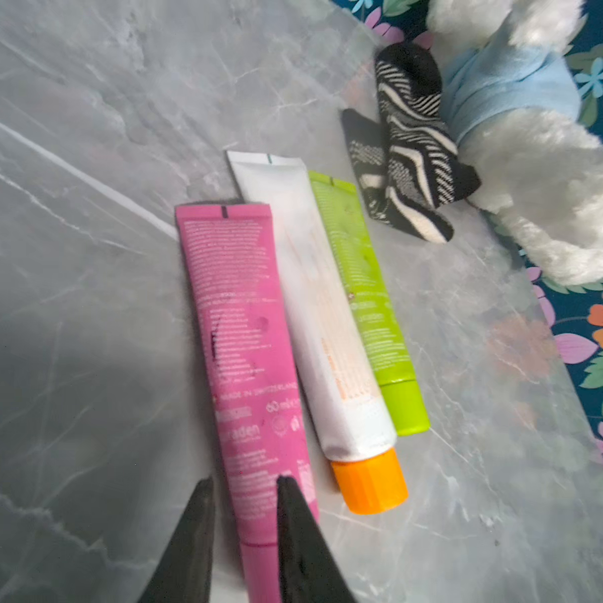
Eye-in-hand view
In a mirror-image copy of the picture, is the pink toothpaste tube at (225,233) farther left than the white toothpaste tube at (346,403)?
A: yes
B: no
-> B
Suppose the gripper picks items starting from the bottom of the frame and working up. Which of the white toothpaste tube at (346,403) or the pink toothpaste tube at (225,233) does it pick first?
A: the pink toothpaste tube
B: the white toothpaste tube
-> B
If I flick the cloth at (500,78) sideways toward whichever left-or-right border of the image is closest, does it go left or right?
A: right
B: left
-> A
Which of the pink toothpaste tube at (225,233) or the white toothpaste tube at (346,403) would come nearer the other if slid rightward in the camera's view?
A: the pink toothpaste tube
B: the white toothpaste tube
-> A
